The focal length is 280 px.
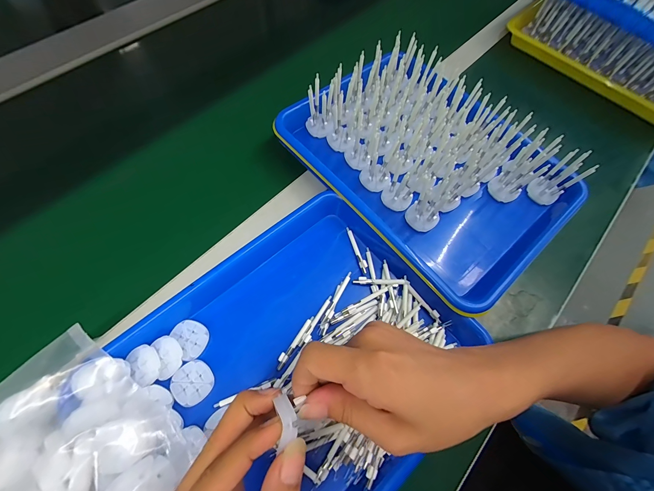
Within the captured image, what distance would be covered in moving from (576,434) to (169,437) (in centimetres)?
38.9

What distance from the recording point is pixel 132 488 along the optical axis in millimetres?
203

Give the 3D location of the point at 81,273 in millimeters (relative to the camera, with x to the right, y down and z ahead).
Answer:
(-499, 56, 578)

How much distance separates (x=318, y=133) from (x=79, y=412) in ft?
1.211

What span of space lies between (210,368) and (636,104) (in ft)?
2.241

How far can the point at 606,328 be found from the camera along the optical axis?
10.56 inches

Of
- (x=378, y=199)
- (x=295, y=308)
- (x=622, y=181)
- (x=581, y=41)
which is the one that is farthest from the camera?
(x=581, y=41)

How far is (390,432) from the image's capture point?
163 millimetres

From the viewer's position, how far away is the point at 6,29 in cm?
77.1

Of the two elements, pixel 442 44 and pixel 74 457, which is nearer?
pixel 74 457

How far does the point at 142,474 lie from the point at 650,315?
61.21 inches

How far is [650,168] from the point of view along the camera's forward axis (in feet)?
3.208

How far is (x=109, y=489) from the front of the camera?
0.197 metres

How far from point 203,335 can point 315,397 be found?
0.159 metres

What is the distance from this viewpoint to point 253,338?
29.5cm

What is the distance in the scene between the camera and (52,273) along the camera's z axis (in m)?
0.541

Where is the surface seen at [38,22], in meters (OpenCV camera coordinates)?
(-1.031, -0.796, 1.016)

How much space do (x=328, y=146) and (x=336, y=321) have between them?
0.750ft

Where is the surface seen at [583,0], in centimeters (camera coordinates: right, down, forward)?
(40.4, -38.5, 44.6)

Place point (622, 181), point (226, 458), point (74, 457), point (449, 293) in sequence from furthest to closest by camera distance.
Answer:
point (622, 181) → point (449, 293) → point (74, 457) → point (226, 458)

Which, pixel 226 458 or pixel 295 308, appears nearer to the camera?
pixel 226 458

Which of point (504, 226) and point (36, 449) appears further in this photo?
point (504, 226)

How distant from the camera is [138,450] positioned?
209 millimetres
